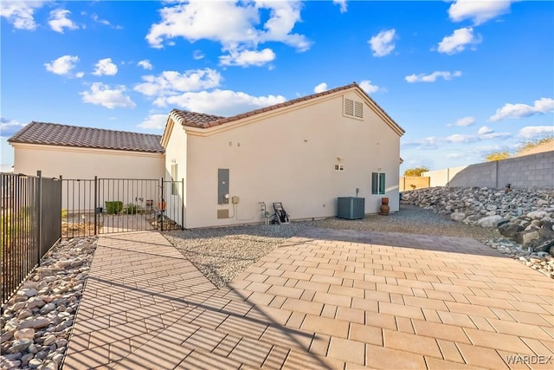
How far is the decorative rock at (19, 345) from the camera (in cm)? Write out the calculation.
Endpoints: (10, 347), (32, 343)
Physical size ≈ 23.5 cm
Size in the image = sqrt((32 - 10)^2 + (347 - 343)^2) = 22 px
Focal length ≈ 250 px
Depth = focal length * physical size / size in the image = 250 * 23.5 / 22 = 267.0 cm
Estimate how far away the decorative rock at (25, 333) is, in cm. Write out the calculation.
Endpoints: (13, 334), (35, 333)
Physical size ≈ 24.1 cm
Size in the image = sqrt((35 - 13)^2 + (334 - 333)^2) = 22 px
Depth = focal length * physical size / size in the image = 250 * 24.1 / 22 = 273.9 cm
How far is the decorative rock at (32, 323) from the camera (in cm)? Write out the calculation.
Endpoints: (19, 325), (50, 321)
Physical size ≈ 38.4 cm
Size in the image = sqrt((50 - 19)^2 + (325 - 321)^2) = 31 px
Depth = focal length * physical size / size in the image = 250 * 38.4 / 31 = 309.7 cm
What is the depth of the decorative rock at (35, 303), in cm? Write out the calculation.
Endpoints: (27, 304), (45, 302)
Physical size ≈ 25.6 cm
Size in the image = sqrt((45 - 27)^2 + (304 - 302)^2) = 18 px
Depth = focal length * physical size / size in the image = 250 * 25.6 / 18 = 355.6 cm
